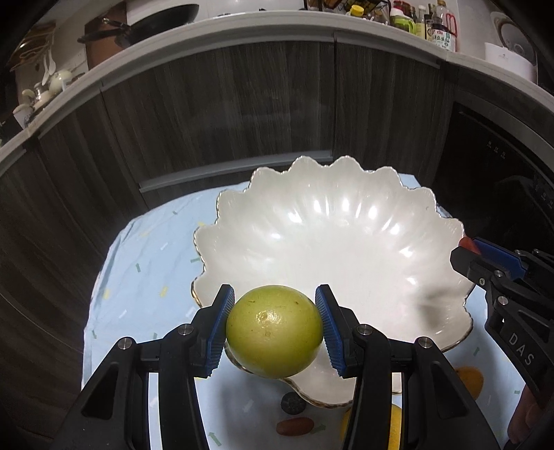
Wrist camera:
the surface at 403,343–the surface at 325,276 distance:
16.3 centimeters
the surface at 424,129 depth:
49.2 centimeters
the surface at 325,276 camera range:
22.6 centimeters
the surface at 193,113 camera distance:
42.6 centimeters
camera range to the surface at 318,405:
9.2 centimeters
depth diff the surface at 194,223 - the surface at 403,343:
24.1 centimeters
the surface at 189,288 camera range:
22.9 centimeters
